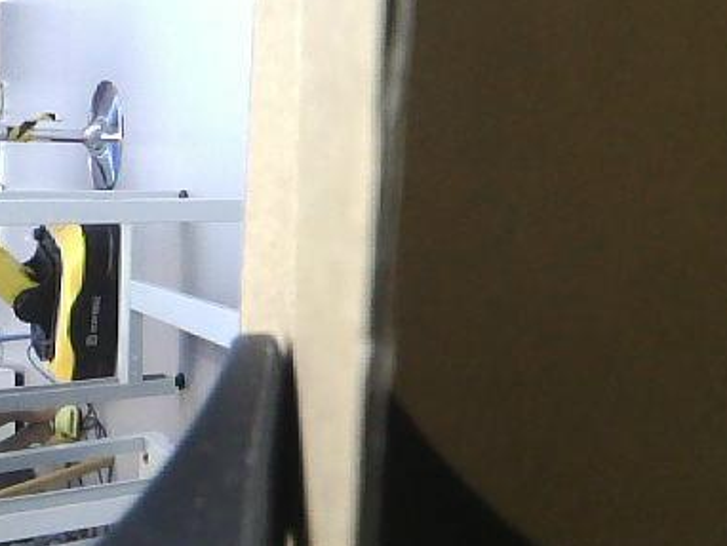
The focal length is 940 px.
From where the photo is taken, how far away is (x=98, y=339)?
8.354 ft

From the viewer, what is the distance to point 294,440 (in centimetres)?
10.2

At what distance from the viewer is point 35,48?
3.418 metres

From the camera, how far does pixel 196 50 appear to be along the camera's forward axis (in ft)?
7.481

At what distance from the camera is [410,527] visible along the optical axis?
0.078 m

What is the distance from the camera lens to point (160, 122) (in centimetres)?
248.7

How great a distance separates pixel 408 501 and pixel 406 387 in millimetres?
13

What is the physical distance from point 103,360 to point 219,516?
2.598 meters

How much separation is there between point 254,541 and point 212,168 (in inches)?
87.76

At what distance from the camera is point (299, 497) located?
0.324ft

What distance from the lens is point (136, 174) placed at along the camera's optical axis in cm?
266.6

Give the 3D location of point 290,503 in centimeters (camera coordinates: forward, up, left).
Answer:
(9.8, -2.3, 0.8)

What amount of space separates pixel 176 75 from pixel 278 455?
2.401 m

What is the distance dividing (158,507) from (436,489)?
0.92 inches

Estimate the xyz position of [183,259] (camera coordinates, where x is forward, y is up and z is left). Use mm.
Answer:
(2380, 32, 457)

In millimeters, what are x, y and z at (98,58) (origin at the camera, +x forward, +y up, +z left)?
(2867, 675, 837)

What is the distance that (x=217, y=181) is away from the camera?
2.236 meters
